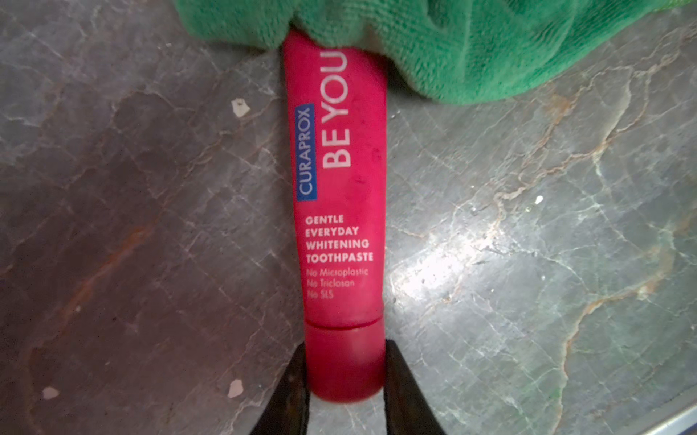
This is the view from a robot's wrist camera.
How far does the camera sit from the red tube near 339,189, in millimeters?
81 millimeters
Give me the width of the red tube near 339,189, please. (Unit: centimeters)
3.2 centimeters
